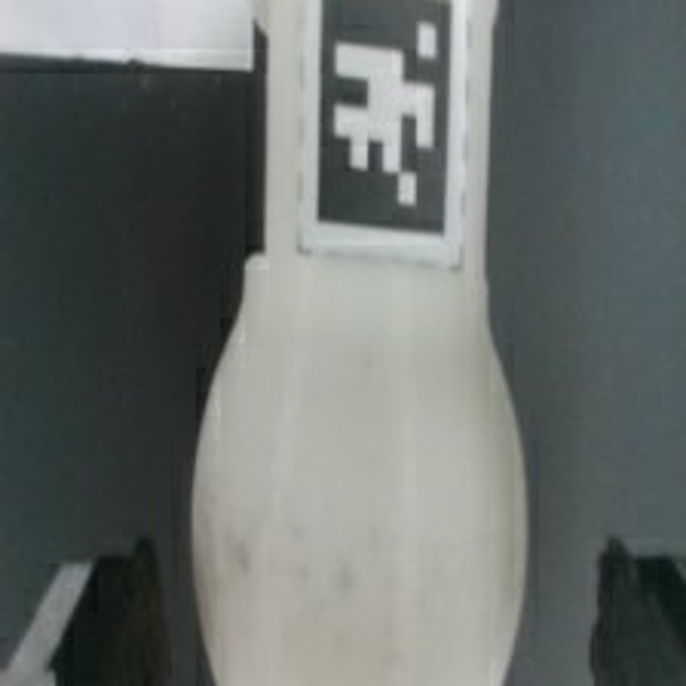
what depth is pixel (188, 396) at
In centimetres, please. Somewhere near 12.1 cm.
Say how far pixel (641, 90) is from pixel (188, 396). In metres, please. Roughly 0.115 m in a straight line.
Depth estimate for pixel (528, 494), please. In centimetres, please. Approximately 12.2 cm.
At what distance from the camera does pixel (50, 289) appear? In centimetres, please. It's 11.9 cm away.
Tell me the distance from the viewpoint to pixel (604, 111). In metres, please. Close to 0.112 m.
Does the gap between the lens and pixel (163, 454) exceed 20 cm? no
